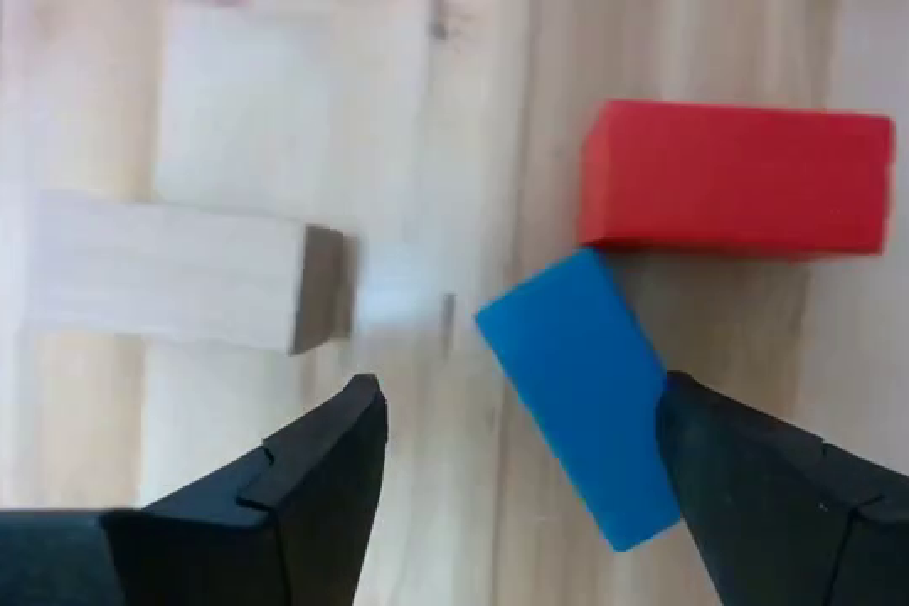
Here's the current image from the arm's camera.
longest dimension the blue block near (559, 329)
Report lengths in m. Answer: 0.057 m
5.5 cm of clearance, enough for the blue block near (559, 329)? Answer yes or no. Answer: yes
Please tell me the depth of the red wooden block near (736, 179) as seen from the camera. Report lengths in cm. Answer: 11.2 cm
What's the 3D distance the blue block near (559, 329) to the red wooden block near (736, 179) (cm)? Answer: 4.8 cm
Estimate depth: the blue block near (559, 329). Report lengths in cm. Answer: 11.1 cm
